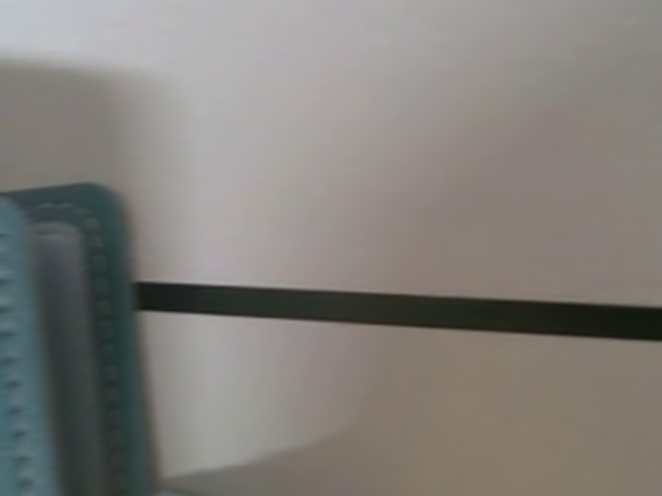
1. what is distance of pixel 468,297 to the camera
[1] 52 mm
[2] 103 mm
2
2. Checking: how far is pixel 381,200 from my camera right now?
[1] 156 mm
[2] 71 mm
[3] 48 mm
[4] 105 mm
4
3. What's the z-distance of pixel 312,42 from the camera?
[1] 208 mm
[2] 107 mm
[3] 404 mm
2
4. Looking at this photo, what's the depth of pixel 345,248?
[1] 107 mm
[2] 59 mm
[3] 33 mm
1
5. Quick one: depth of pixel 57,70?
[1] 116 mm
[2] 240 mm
1
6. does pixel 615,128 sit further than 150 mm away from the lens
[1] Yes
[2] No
2
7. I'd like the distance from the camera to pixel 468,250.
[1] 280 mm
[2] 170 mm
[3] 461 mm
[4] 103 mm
4
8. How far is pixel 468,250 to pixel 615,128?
21 mm
